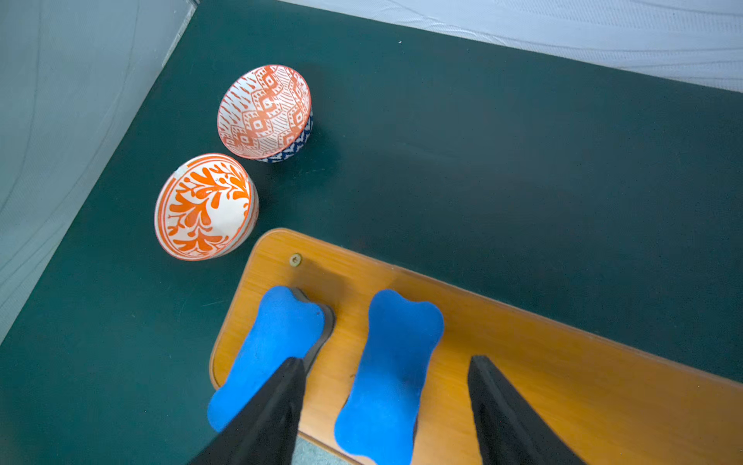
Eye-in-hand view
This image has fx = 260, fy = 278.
Can you confirm the patterned bowl at (264, 117) lies to the right of the end effector? Yes or no?
Answer: no
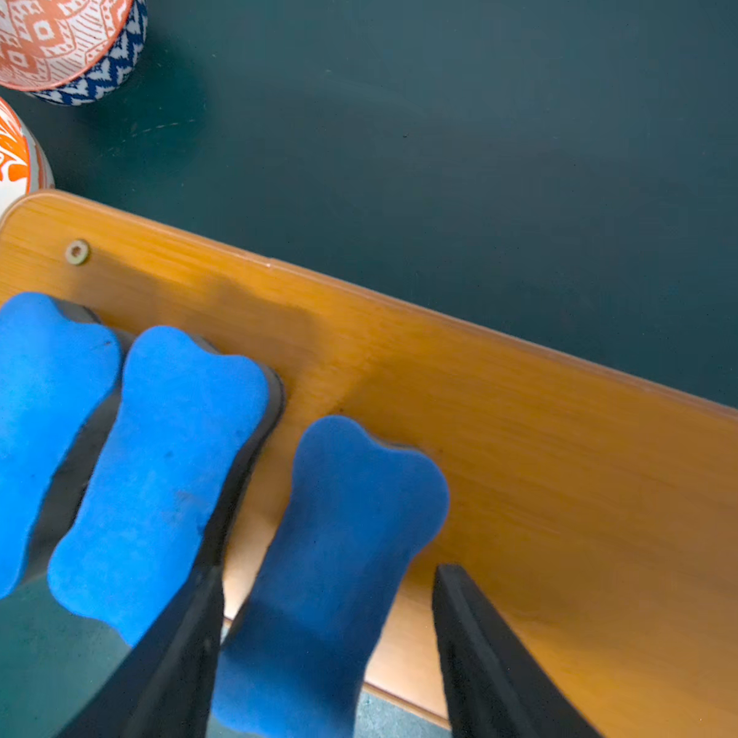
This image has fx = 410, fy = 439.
Can you confirm the patterned bowl at (60, 50) lies to the right of the end effector? Yes or no?
Answer: no
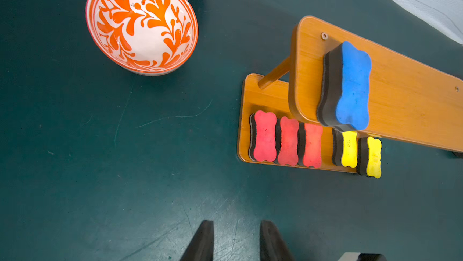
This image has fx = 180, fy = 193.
Can you confirm the red eraser at (262, 120) lies to the right of the end effector? Yes or no?
Answer: yes
